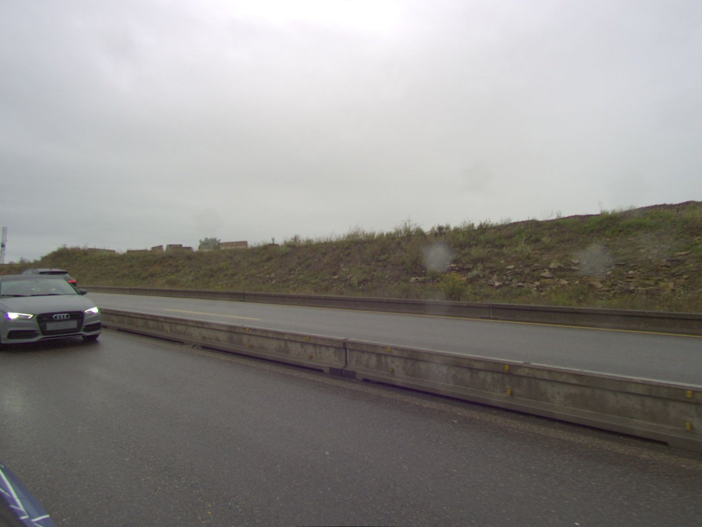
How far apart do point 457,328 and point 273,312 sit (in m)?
6.83

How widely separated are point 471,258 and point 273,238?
18.8 metres

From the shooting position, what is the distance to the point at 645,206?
21318 mm

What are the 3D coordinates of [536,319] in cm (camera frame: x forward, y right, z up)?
(1164, 495, -144)

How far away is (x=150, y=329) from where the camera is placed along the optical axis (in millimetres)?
9878

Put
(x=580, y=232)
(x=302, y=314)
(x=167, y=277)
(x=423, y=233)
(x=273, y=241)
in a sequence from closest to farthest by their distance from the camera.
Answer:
(x=302, y=314) → (x=580, y=232) → (x=423, y=233) → (x=273, y=241) → (x=167, y=277)

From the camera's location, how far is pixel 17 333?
8.69 meters

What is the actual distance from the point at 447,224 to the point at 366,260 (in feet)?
17.9

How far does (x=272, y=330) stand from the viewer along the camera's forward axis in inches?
423

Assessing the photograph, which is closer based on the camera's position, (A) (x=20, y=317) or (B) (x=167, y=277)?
(A) (x=20, y=317)

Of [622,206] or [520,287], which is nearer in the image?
[520,287]

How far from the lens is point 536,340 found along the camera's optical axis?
867 centimetres

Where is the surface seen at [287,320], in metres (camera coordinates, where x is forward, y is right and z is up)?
(12.73, -1.85, -1.62)

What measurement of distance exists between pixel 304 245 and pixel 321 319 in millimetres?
20970

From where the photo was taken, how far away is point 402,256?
2595 cm

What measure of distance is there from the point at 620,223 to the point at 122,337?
68.4 feet

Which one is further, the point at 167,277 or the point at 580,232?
the point at 167,277

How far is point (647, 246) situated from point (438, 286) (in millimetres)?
8642

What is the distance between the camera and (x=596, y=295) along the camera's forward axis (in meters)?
16.5

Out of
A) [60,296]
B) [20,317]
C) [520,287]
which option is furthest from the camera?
[520,287]

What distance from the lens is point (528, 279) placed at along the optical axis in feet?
64.2

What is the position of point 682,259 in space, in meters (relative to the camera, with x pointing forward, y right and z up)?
(16.46, 12.49, 0.15)

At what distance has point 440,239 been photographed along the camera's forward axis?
25495mm
